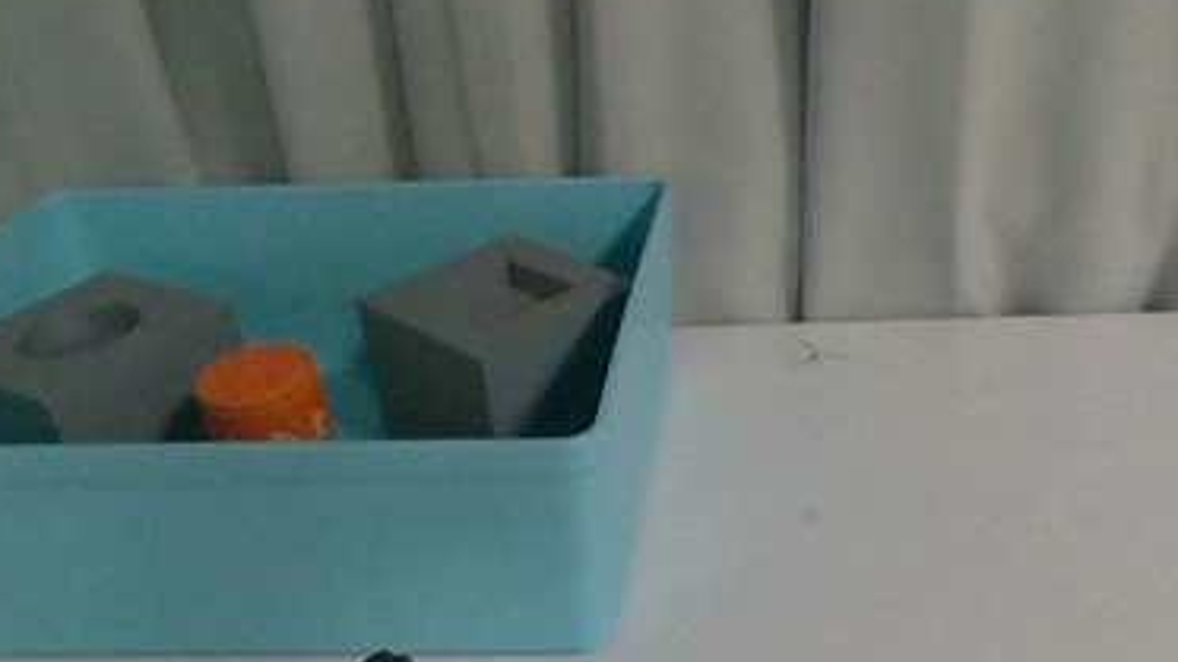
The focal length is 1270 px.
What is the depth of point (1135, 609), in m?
0.500
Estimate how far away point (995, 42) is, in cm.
60.7
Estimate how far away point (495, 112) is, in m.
0.627
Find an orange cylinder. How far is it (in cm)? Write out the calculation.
Position in the image: (261, 394)
Edge pixels: (197, 392), (324, 392)
Apparent span = 324 − 197 = 127 px
True span ≈ 4.8 cm
Depth = focal length × true span ÷ apparent span = 1270 × 4.8 ÷ 127 = 48.0 cm
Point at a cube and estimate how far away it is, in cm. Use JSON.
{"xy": [93, 365], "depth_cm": 51.4}
